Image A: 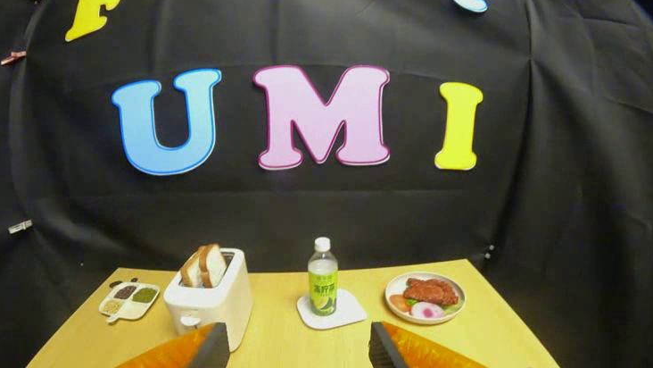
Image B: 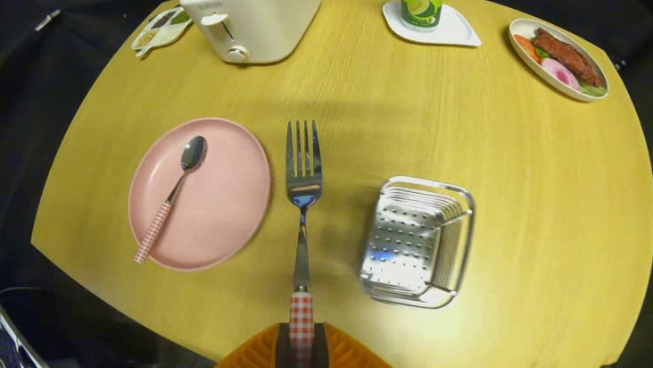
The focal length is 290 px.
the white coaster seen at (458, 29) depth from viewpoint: 364 mm.
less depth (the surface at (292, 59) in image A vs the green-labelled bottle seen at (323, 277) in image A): The green-labelled bottle seen at (323, 277) in image A.
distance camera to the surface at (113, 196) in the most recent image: 367 mm.
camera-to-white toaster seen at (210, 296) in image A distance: 440 mm.
